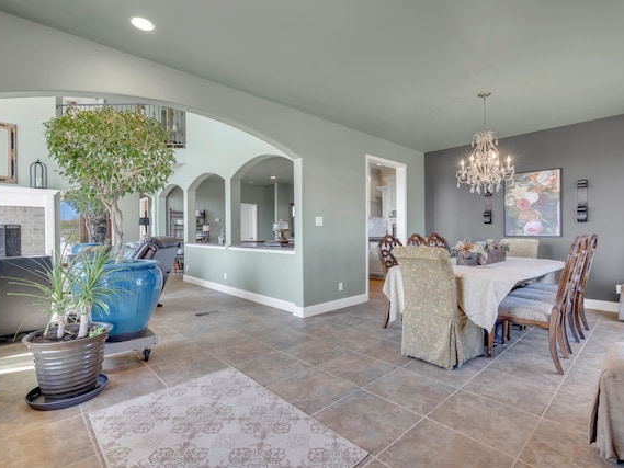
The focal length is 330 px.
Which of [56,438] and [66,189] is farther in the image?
[66,189]

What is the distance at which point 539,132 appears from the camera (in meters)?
4.96

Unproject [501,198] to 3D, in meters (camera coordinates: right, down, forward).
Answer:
(3.18, -0.59, 5.37)

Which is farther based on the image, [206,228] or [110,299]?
[206,228]

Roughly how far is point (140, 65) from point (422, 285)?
10.3 ft

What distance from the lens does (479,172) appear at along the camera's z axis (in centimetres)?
394

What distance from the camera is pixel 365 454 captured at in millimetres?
1665

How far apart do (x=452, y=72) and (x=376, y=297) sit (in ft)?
11.7

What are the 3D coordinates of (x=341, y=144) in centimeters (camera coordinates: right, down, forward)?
(44, -133, 483)

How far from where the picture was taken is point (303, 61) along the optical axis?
301 cm

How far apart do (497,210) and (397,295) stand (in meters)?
3.25

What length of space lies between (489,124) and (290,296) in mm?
3799

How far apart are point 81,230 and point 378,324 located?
9.06 metres

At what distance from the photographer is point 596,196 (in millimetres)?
4481

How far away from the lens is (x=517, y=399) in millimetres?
2158

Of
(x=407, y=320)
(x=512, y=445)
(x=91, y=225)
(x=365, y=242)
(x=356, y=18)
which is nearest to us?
(x=512, y=445)

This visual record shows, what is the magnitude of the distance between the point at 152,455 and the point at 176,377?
0.93 metres

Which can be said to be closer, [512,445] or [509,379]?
[512,445]

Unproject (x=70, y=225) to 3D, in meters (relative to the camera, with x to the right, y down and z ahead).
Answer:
(-6.40, -0.23, 8.96)

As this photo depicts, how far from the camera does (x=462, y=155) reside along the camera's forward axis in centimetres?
586

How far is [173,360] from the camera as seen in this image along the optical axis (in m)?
2.96

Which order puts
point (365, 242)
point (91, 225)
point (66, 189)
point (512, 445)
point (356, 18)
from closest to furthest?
point (512, 445) → point (356, 18) → point (365, 242) → point (66, 189) → point (91, 225)

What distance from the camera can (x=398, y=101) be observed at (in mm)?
3880
